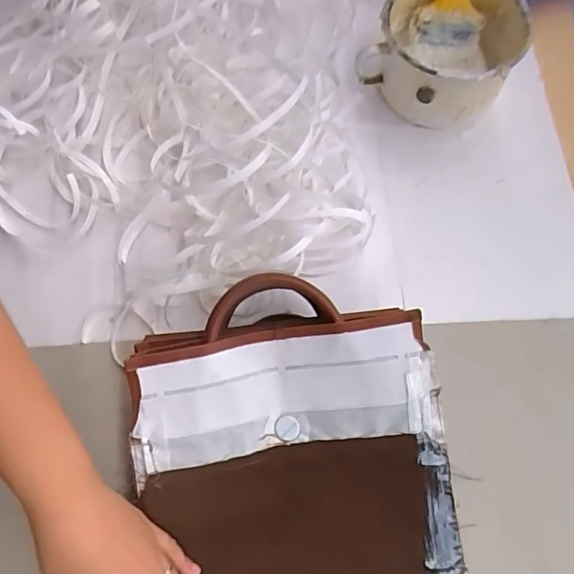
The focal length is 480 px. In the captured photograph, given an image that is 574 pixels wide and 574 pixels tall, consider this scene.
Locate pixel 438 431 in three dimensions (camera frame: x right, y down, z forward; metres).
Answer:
(0.120, 0.115, 0.376)

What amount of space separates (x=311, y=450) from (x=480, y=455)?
15.9 centimetres

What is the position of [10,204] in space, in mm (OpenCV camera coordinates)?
(-290, -87, 515)

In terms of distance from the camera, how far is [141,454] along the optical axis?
1.222 feet

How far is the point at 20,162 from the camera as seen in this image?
0.53 meters

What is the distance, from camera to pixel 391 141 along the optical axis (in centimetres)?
52.7

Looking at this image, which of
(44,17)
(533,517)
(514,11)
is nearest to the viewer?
(533,517)

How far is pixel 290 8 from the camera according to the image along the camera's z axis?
1.996ft

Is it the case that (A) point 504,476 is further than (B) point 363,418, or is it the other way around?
(A) point 504,476

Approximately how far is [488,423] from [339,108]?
0.35 m

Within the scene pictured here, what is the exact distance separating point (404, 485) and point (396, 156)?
0.34 metres

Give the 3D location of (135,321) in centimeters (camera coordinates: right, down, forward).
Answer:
(-14.7, 3.4, 47.1)

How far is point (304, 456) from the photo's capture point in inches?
15.30

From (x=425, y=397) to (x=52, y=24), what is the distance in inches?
23.43

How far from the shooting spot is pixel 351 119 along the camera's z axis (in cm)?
52.4

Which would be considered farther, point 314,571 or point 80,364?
point 80,364

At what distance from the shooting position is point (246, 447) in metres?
0.39

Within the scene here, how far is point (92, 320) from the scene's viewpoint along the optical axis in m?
0.47

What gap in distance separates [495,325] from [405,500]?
7.60 inches

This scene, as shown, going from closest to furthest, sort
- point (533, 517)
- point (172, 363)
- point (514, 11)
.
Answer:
1. point (172, 363)
2. point (533, 517)
3. point (514, 11)

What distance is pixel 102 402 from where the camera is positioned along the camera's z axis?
0.44 metres

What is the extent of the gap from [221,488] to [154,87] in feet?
1.35

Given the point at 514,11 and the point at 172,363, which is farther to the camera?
the point at 514,11
